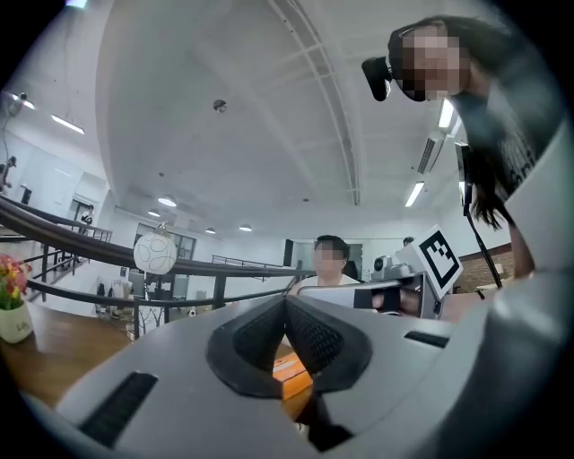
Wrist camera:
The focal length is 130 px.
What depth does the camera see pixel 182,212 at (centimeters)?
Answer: approx. 531.8cm
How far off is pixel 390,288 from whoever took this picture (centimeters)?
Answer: approx. 10.3cm
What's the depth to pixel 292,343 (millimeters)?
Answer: approx. 87mm
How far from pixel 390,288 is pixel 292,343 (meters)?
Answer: approx. 0.101m
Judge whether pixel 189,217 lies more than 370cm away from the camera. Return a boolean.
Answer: true
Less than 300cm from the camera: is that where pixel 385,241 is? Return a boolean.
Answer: false
